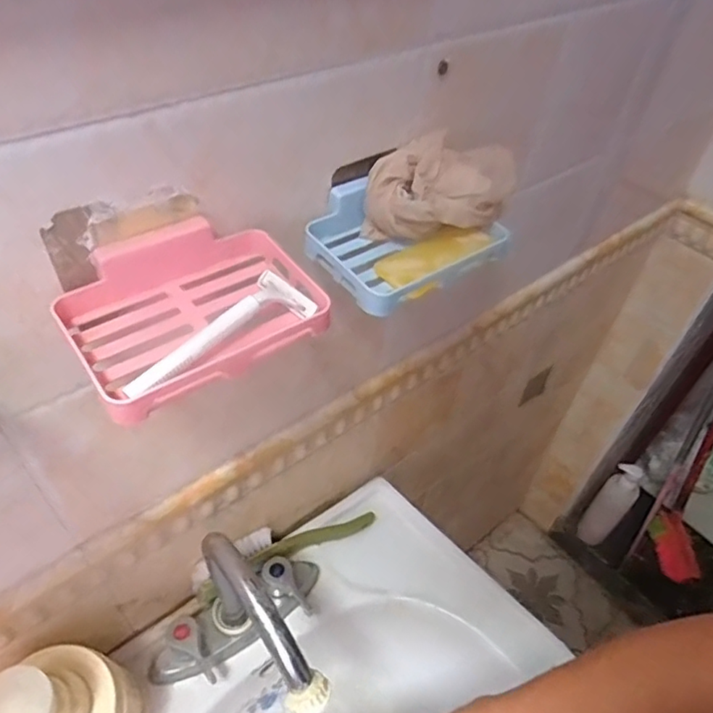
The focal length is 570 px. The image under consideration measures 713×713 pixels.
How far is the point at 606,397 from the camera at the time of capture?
1.089 metres

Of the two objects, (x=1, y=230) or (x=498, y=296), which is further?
(x=498, y=296)

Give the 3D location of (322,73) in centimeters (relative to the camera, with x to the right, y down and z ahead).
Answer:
(-1.9, -15.7, 31.7)

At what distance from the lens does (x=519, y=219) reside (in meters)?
0.911

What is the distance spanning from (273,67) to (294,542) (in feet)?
1.479

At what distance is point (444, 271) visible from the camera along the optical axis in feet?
1.169

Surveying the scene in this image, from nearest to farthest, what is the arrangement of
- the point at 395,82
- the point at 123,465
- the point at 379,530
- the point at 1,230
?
the point at 1,230 → the point at 395,82 → the point at 123,465 → the point at 379,530

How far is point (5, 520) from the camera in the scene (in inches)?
14.23

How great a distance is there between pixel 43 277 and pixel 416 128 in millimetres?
248

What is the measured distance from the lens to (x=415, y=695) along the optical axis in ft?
1.972

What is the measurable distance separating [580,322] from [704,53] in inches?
18.55

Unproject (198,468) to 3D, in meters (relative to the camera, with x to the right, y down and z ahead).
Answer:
(-0.128, 0.091, 0.462)

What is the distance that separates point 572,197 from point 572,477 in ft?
2.195

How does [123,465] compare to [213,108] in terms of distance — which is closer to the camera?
[213,108]

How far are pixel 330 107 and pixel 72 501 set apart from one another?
1.016 ft

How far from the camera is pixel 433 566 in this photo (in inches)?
24.40

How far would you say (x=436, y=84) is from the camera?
37.2cm

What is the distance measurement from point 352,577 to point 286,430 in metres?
0.203

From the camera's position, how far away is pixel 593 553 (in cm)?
130.2

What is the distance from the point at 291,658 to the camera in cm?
36.2

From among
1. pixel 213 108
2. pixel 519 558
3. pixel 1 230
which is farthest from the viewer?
pixel 519 558

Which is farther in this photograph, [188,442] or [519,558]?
[519,558]

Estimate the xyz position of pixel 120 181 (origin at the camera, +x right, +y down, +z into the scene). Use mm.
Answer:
(-114, -85, 276)
